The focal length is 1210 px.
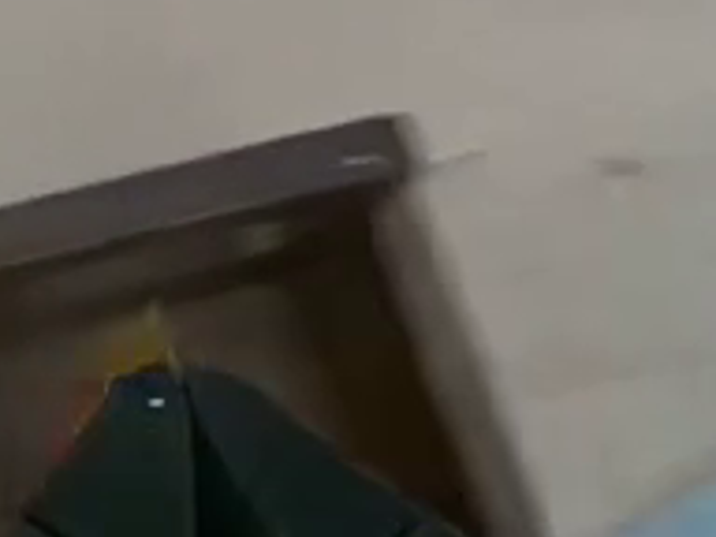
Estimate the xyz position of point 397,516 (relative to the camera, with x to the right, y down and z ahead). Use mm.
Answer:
(2, 15, 79)

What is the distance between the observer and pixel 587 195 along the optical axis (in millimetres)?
238

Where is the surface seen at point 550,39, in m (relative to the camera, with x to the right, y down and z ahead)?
(0.035, -0.044, 0.244)

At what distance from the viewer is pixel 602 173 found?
0.240 meters

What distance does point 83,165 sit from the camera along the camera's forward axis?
0.676 ft

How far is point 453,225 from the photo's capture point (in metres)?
0.227

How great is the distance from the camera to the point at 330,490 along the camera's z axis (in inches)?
3.25

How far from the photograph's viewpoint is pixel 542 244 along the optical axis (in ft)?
0.762

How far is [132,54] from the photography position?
0.703ft

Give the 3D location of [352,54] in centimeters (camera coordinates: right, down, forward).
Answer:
(-0.2, -4.0, 22.9)

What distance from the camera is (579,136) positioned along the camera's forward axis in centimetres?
24.0

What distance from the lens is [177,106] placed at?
0.215m
